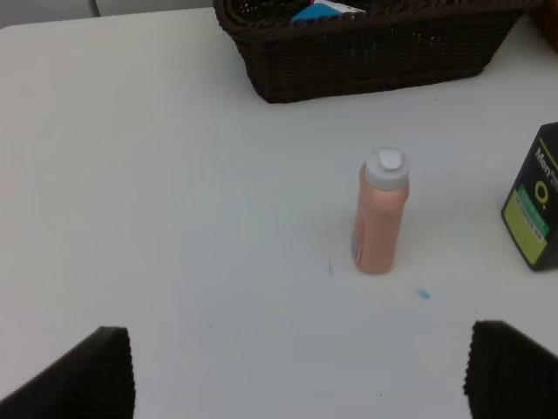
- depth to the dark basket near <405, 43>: 49.5 centimeters
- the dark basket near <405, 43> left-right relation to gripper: right
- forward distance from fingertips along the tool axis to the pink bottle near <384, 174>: 22.0 centimeters
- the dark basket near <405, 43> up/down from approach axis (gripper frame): up by 2.7 centimeters
